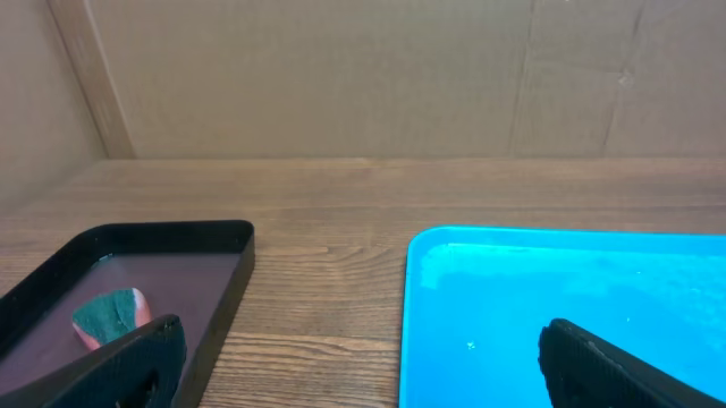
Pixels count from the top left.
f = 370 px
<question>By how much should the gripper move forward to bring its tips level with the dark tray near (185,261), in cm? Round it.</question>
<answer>25 cm</answer>
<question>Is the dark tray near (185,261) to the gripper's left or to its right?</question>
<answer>left</answer>
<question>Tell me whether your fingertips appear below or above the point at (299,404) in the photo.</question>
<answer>above</answer>
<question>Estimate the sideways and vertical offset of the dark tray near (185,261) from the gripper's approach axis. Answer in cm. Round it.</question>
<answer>left 19 cm / down 15 cm</answer>
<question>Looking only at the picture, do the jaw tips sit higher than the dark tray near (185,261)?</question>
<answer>no</answer>
